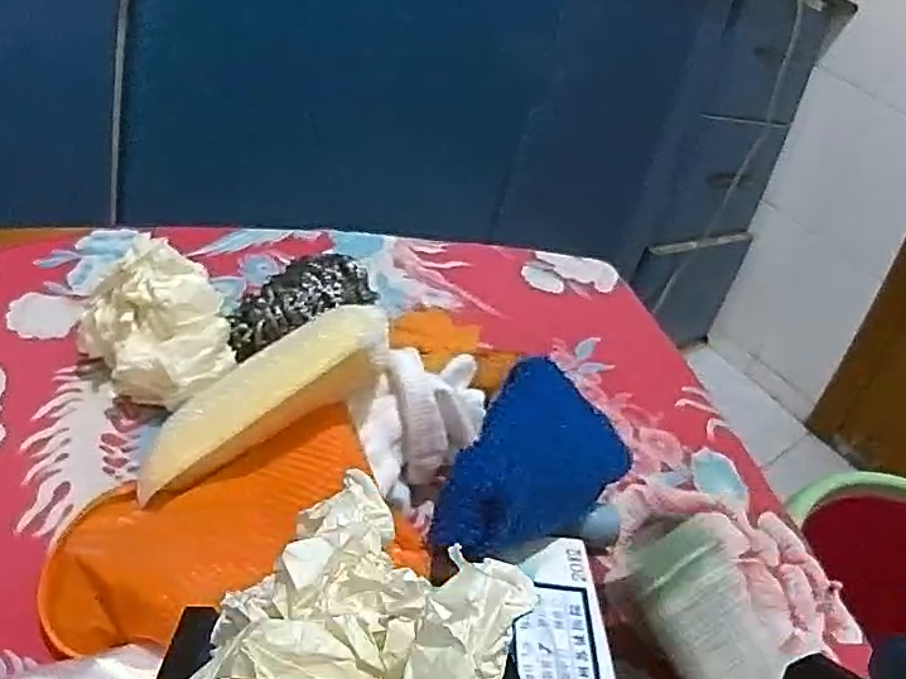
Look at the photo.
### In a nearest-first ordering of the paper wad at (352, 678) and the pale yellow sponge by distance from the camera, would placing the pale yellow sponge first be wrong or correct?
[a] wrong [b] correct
[a]

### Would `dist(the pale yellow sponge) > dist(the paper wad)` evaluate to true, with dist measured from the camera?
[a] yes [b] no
[a]

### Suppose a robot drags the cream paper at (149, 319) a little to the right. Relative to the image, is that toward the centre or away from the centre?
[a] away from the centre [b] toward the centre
[b]

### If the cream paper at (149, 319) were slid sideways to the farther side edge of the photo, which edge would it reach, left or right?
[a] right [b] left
[a]

